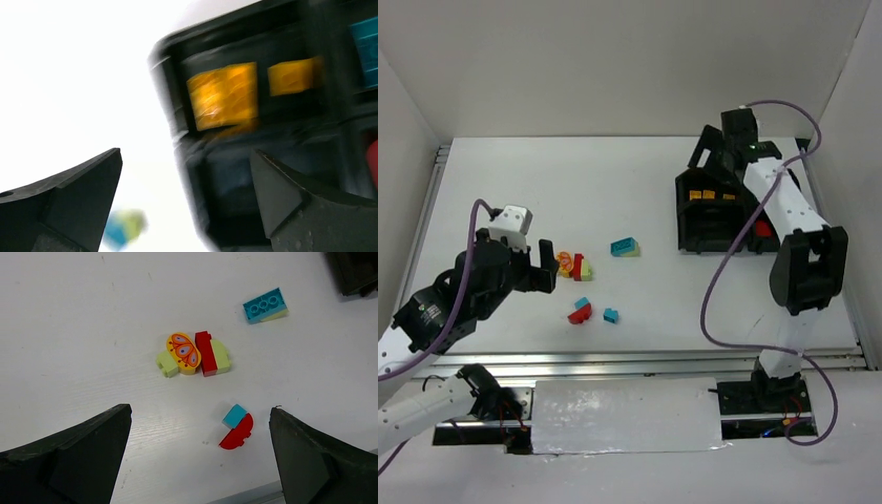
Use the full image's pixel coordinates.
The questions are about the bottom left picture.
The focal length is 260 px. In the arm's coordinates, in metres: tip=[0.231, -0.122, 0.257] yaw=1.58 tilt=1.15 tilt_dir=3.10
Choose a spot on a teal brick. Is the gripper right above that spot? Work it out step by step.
Teal brick: pixel (265, 305)
Where the gripper would land: (188, 437)
Gap right in the picture ≈ 0.119 m
Gap up in the picture ≈ 0.212 m
Picture right, in the arm's axes = (cos(yaw), sin(yaw)) = (cos(1.58), sin(1.58)) = (-0.009, 1.000)
Picture up, in the arm's axes = (-sin(yaw), cos(yaw)) = (-1.000, -0.009)
Move = gap right × picture right + gap up × picture up = 0.119 × (-0.009, 1.000) + 0.212 × (-1.000, -0.009) = (-0.213, 0.117) m
Target = tip + move = (0.231, -0.122) + (-0.213, 0.117) = (0.018, -0.005) m
Length of the move = √((-0.213)² + 0.117²) = 0.243 m
Lined up (within 0.02 m)? 0.243 ≥ 0.02, so no
